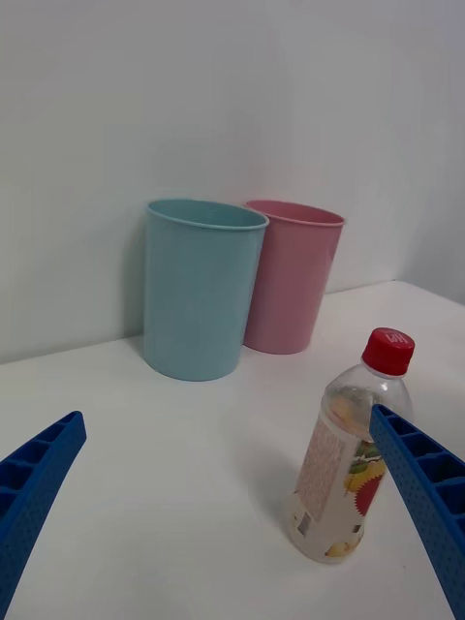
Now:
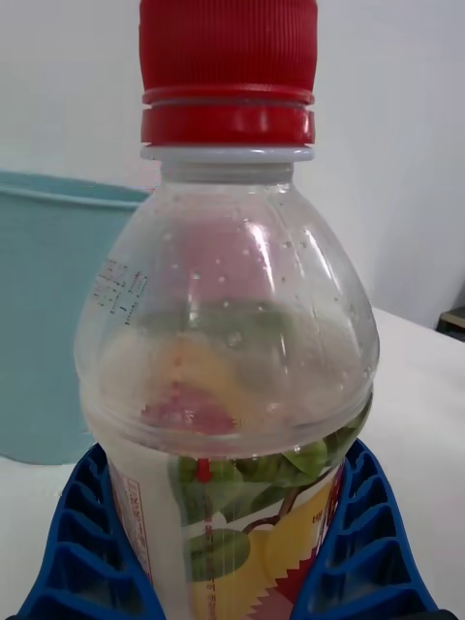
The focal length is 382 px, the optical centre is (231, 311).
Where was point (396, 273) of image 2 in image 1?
[431, 254]
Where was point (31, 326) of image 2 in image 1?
[192, 298]
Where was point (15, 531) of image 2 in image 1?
[186, 411]
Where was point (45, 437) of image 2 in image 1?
[192, 364]
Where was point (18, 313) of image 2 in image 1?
[186, 290]
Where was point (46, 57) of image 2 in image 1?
[186, 125]
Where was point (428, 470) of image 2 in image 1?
[435, 399]
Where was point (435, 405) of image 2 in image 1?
[449, 360]
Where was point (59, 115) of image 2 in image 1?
[191, 159]
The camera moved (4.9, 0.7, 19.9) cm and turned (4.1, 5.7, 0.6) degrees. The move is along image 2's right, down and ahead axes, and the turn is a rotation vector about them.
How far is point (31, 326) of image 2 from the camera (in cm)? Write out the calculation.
Match in image 1: (192, 298)
Lens distortion: small
With the camera's turn undone = (192, 298) rotated by (-4.1, -5.7, -0.6) degrees = (153, 326)
Disparity in x = 153 − 31 = 122 px
Pixels from centre = 153 − 231 = -78 px
Depth = (focal length × move right − pixels from centre × move ahead) / disparity = (382 × 4.9 − (-78) × 19.9) / 122 = (1871.8 − (-1552.2)) / 122 = 3424 / 122 = 28.1 cm
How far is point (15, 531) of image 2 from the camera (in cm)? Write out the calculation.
Match in image 1: (186, 411)
Lens distortion: small
With the camera's turn undone = (186, 411) rotated by (-4.1, -5.7, -0.6) degrees = (147, 444)
Disparity in x = 147 − 15 = 132 px
Pixels from centre = 147 − 231 = -84 px
Depth = (focal length × move right − pixels from centre × move ahead) / disparity = (382 × 4.9 − (-84) × 19.9) / 132 = (1871.8 − (-1671.6)) / 132 = 3543.4 / 132 = 26.8 cm
